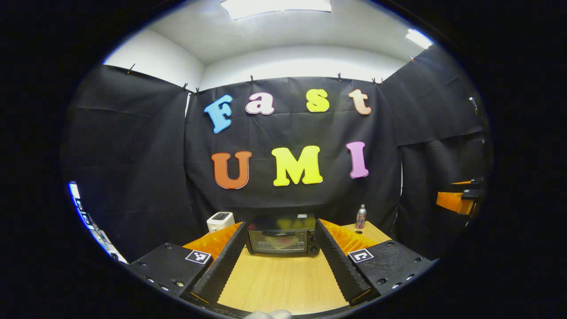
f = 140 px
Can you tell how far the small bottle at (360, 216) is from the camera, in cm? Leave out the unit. 68.7
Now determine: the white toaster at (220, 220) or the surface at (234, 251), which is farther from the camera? white toaster at (220, 220)
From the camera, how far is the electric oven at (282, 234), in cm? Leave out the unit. 50.8
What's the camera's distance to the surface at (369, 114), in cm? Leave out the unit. 93.8
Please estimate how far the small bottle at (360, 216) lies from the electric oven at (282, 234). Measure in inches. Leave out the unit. 19.6
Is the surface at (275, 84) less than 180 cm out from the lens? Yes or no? yes
